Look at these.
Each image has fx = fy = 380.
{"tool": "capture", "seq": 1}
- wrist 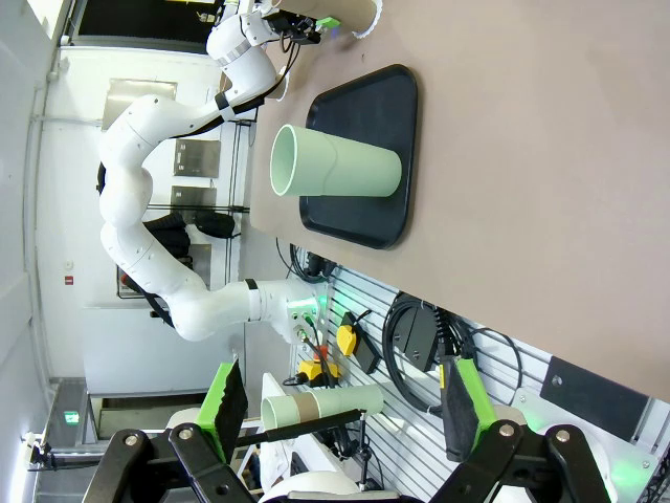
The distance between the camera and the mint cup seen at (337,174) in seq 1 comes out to 44.7 cm.
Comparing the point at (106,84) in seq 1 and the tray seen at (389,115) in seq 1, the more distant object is the point at (106,84) in seq 1.
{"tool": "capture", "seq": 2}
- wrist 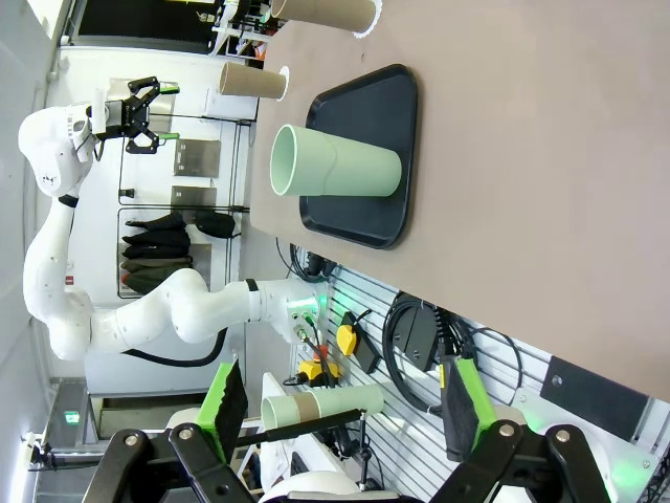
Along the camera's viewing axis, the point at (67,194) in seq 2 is 62.6 cm out.
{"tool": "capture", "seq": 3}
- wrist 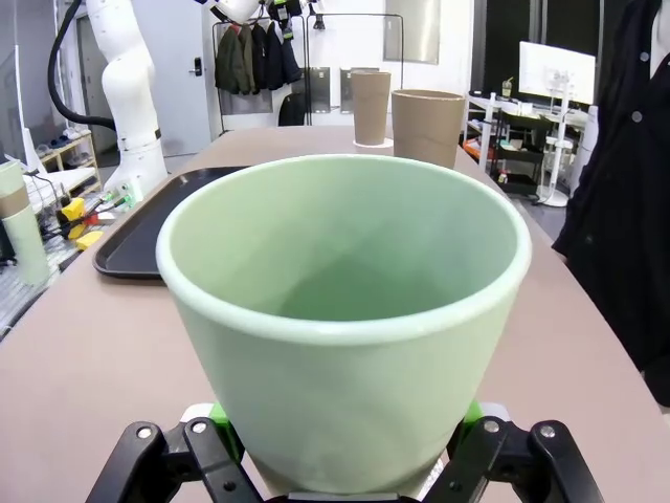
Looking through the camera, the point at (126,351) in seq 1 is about 379.4 cm away.
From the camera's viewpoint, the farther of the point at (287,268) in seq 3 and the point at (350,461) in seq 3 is the point at (287,268) in seq 3.
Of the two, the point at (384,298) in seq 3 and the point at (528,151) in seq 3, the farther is the point at (528,151) in seq 3.
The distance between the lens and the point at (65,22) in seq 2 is 279.1 cm.
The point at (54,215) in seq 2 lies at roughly 63.3 cm from the camera.
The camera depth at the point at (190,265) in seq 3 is 8.9 cm.
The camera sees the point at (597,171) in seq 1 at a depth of 26.0 cm.
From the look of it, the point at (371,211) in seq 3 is 12.1 cm from the camera.
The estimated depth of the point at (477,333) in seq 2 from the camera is 56.3 cm.
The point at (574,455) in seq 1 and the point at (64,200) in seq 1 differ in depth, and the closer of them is the point at (574,455) in seq 1.
